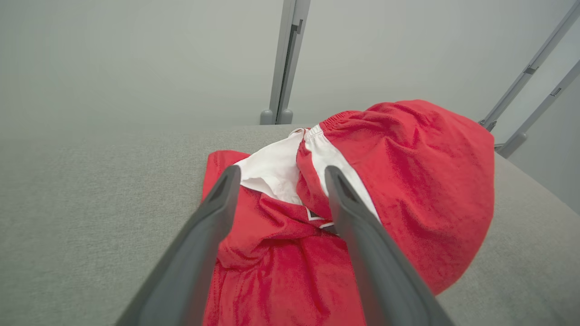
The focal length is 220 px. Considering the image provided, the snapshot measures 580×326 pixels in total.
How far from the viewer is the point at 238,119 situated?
694mm

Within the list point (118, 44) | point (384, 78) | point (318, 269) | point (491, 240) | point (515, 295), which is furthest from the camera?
point (384, 78)

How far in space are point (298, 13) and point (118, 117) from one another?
0.54 m

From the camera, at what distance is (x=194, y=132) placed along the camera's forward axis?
373 millimetres

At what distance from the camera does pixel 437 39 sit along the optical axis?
0.69 meters

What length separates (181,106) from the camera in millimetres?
613

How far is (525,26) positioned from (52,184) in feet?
4.38

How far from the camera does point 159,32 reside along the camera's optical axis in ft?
1.60

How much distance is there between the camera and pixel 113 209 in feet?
0.77

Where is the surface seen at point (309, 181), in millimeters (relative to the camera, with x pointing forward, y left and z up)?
(213, -19, -23)

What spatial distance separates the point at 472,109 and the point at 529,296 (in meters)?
0.98

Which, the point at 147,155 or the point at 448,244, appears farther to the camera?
the point at 147,155

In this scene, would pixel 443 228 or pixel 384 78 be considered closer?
pixel 443 228

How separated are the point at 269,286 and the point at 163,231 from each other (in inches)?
4.75

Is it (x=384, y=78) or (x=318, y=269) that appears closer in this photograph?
(x=318, y=269)

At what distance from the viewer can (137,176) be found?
273mm

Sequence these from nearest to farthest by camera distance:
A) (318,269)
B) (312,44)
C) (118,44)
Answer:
(318,269), (118,44), (312,44)

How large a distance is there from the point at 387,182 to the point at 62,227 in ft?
1.01

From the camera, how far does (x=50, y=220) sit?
8.40 inches

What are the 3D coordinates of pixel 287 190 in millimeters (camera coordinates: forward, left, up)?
(243, 2, -36)

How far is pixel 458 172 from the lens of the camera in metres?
0.17

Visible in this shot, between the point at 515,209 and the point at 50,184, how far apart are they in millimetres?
648

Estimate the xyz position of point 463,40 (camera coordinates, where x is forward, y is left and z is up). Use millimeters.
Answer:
(718, -585, 392)
